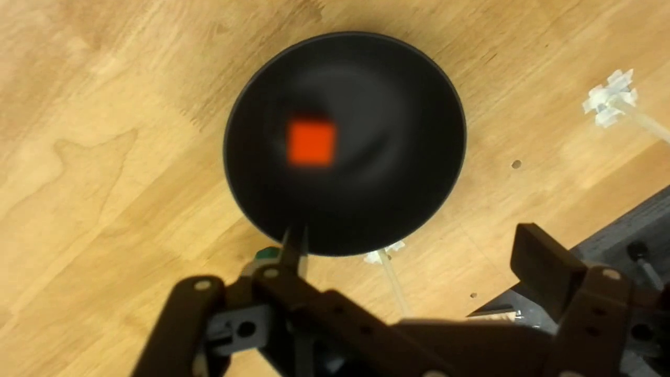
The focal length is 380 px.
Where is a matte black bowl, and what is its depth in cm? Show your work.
Position in the image: (354, 77)
Edges: (236, 102), (454, 183)
Apparent size = sqrt((454 - 236)**2 + (183 - 102)**2) = 233 px
Actual size ~ 17.0 cm
Depth = focal length * actual size / apparent size = 380 * 17.0 / 233 = 27.7 cm
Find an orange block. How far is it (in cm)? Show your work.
Position in the image: (310, 132)
Edges: (287, 142), (334, 144)
Apparent size = sqrt((334 - 287)**2 + (144 - 142)**2) = 47 px
Actual size ~ 3.8 cm
Depth = focal length * actual size / apparent size = 380 * 3.8 / 47 = 30.7 cm
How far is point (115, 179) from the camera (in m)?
0.32
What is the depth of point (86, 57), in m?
0.27
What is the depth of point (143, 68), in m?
0.28
